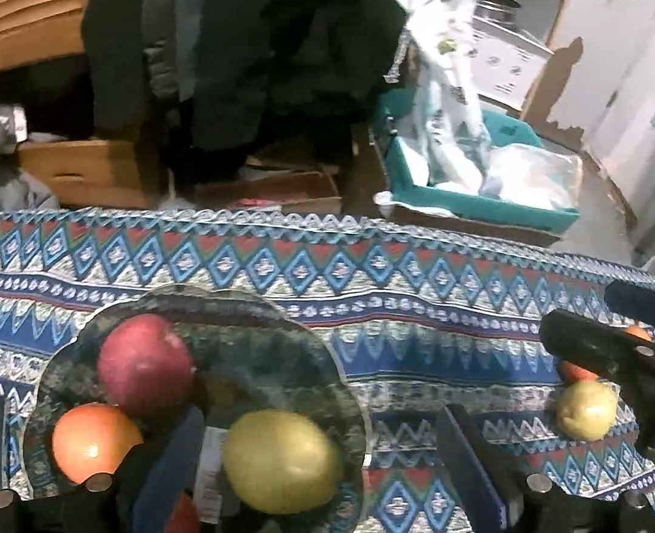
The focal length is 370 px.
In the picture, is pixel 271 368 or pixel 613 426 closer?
pixel 271 368

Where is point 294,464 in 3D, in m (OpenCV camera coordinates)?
(-0.019, 0.113, 0.191)

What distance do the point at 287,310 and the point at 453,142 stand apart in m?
0.400

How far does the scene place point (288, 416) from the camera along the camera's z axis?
8.56 inches

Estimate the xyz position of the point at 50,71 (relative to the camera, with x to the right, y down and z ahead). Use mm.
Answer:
(-596, -455, 559)

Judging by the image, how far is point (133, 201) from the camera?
753 mm

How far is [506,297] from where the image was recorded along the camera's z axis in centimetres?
37.0

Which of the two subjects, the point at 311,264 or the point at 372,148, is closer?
the point at 311,264

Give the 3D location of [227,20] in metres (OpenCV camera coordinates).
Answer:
(-0.116, -0.302, 0.365)

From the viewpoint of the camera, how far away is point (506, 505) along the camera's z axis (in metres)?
0.063

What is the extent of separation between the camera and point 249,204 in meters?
0.725

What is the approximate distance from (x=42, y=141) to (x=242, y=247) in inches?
27.04

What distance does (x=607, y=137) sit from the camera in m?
1.423

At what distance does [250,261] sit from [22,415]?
0.847ft

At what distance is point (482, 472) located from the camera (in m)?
0.075

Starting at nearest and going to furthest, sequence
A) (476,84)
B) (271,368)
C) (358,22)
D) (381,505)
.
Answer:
(381,505)
(271,368)
(358,22)
(476,84)

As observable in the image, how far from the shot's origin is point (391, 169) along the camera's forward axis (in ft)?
1.732

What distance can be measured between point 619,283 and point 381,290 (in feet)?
0.648

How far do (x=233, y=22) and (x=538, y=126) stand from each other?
170.5 centimetres

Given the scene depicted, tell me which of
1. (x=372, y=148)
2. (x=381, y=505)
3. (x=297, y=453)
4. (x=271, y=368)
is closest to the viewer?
(x=297, y=453)

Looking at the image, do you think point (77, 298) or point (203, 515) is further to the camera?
point (77, 298)

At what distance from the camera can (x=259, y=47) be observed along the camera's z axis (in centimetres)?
41.6

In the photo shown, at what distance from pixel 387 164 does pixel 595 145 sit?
1722 millimetres
